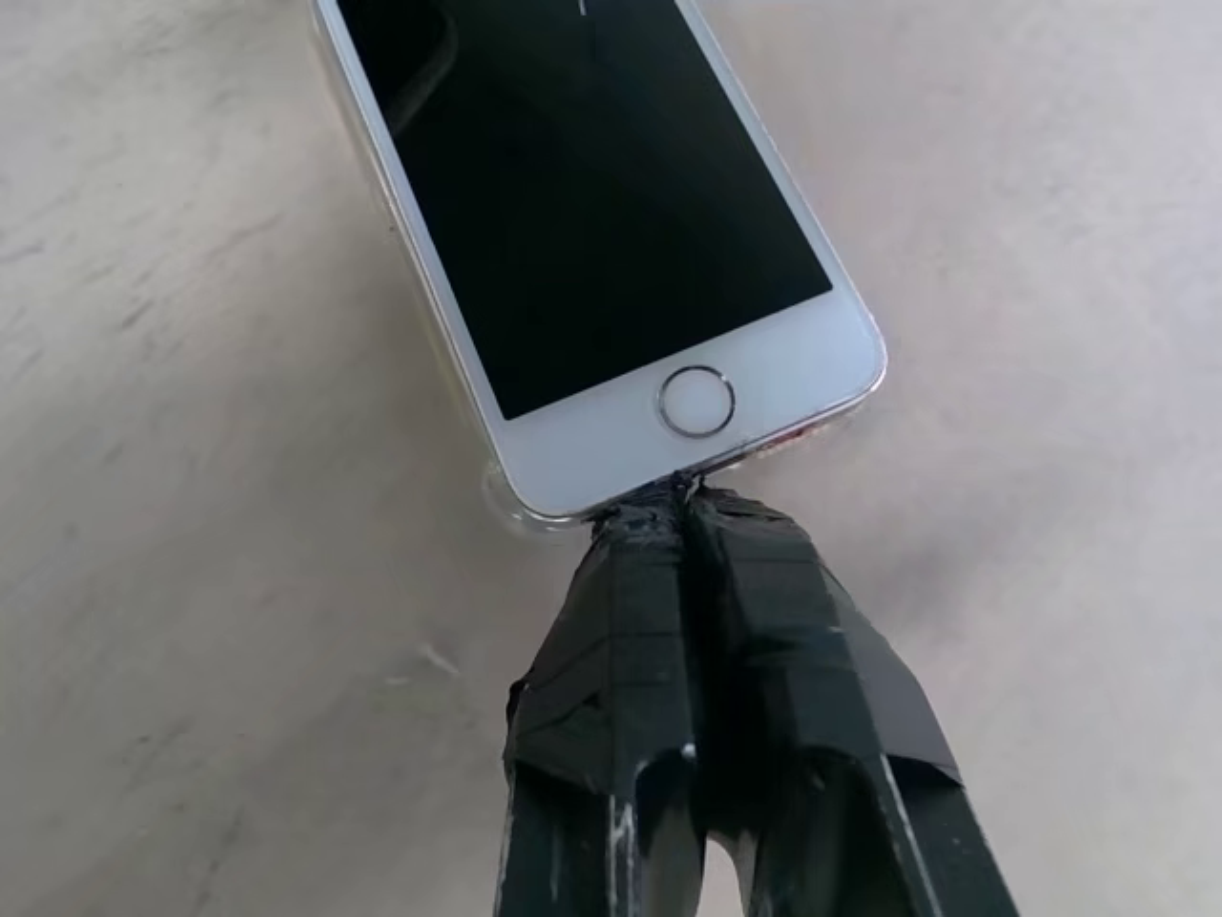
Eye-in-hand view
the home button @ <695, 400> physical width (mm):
10
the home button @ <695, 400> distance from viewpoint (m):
0.103
